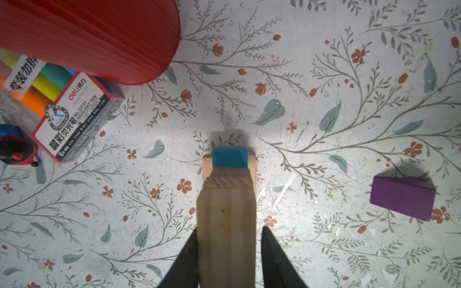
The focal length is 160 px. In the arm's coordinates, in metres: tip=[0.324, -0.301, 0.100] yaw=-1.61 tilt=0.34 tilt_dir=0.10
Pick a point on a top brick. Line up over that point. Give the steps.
Top brick: at (225, 212)
Where the gripper would land: (229, 237)
Offset right in the image ≈ -0.002 m
Offset up in the image ≈ 0.022 m
Image right, in the arm's axes = (cos(yaw), sin(yaw)) = (cos(-1.61), sin(-1.61)) = (-0.039, -0.999)
Image up, in the arm's axes = (-sin(yaw), cos(yaw)) = (0.999, -0.039)
Move = offset right * image right + offset up * image up = -0.002 * (-0.039, -0.999) + 0.022 * (0.999, -0.039) = (0.022, 0.001) m
New position = tip + move = (0.324, -0.301) + (0.022, 0.001) = (0.346, -0.300) m
Distance to move = sqrt(0.022^2 + 0.001^2) = 0.022 m
Lined up already (within 0.02 m)? 0.022 >= 0.02, so no
